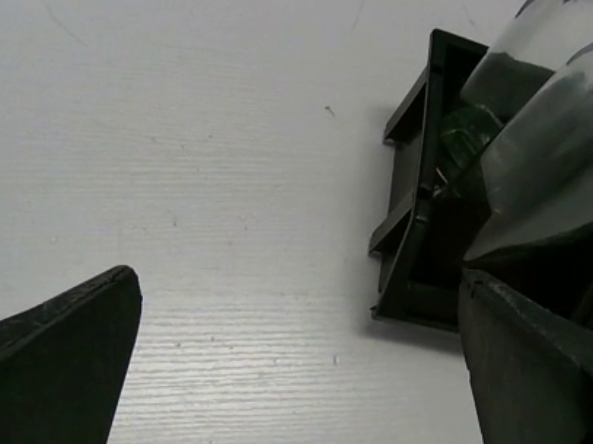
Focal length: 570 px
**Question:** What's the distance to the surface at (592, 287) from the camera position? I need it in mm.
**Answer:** 318

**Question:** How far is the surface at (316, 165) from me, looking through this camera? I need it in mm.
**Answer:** 390

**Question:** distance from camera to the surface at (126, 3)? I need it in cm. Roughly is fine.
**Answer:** 41

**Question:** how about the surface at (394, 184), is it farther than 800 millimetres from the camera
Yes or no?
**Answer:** No

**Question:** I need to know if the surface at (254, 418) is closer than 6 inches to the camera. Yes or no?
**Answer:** No

